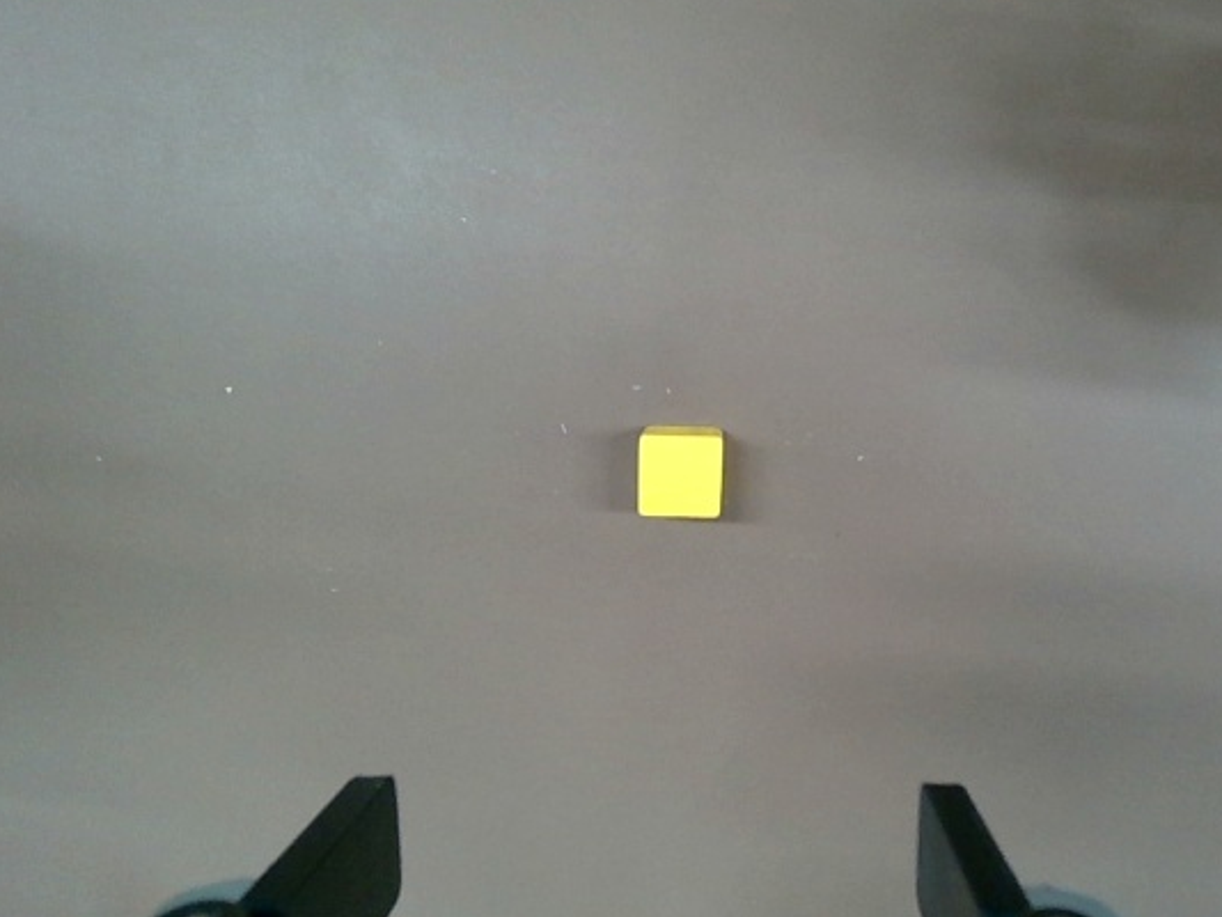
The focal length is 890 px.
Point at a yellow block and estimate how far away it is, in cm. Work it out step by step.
Position in the image: (679, 477)
Opposite edges: (636, 472), (727, 472)
Apparent size = 727 - 636 = 91 px
Actual size ≈ 5.5 cm
Distance from the camera = focal length × actual size / apparent size = 890 × 5.5 / 91 = 53.8 cm
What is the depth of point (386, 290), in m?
0.57
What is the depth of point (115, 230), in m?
0.56
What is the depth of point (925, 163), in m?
0.55
